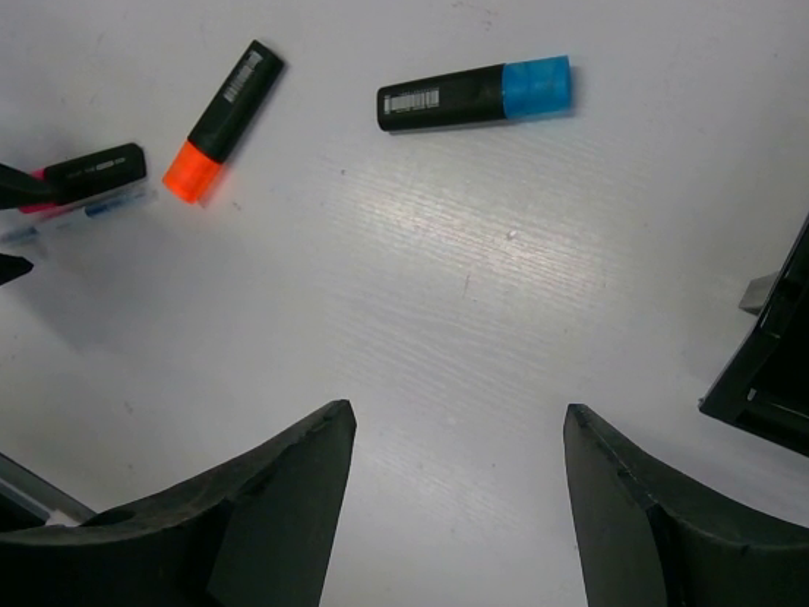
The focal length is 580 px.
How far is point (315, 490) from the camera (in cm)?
11.7
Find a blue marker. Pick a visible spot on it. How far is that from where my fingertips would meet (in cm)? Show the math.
Where the fingertips would meet: pixel (455, 416), depth ≈ 14.9 cm
Blue marker: pixel (505, 91), depth ≈ 28.6 cm
Forward = object depth - fingertip depth = 28.6 - 14.9 = 13.7 cm
Right of the fingertips ≈ 1.9 cm
Down from the fingertips ≈ -14.4 cm
Distance = sqrt(forward^2 + right^2 + down^2) = sqrt(13.7^2 + 1.9^2 + (-14.4)^2) = 20.0 cm
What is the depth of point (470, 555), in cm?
31.7
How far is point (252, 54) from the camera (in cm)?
33.3
